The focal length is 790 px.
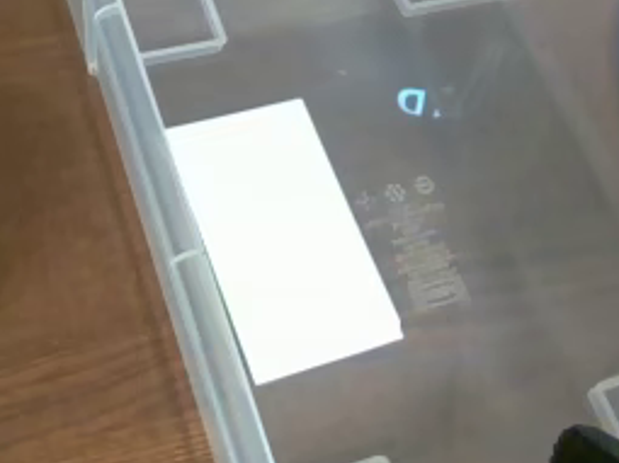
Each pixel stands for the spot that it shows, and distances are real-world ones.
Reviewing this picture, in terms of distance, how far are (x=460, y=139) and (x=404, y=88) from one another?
0.038m

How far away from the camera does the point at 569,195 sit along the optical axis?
41.3 centimetres

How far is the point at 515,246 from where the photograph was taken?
39.4 centimetres

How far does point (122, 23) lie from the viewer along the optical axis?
225 millimetres

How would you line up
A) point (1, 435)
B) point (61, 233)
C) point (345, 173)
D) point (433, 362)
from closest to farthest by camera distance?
point (1, 435)
point (61, 233)
point (433, 362)
point (345, 173)

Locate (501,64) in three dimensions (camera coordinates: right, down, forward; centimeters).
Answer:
(9.9, -8.9, 43.5)

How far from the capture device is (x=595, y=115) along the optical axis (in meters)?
0.429

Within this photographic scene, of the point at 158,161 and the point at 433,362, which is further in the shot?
the point at 433,362

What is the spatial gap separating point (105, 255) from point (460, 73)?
209 millimetres

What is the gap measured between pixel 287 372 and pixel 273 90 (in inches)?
5.49

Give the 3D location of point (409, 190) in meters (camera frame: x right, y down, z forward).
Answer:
(0.046, -0.020, 0.390)

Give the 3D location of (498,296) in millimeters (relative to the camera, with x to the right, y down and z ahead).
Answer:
(84, 30, 381)

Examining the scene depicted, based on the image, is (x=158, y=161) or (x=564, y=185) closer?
(x=158, y=161)

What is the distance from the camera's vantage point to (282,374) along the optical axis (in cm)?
33.8

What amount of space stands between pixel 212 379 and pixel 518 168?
0.841 ft

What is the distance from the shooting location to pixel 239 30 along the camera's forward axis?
40.1 centimetres

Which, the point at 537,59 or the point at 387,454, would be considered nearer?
the point at 387,454

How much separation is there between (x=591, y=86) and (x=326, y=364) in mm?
207

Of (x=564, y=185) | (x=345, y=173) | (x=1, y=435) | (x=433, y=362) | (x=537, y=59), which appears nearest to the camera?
(x=1, y=435)

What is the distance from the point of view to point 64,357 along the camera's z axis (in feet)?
1.040

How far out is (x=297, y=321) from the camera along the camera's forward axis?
13.74 inches

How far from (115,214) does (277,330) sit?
8.8 cm

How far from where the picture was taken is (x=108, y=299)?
0.331 m
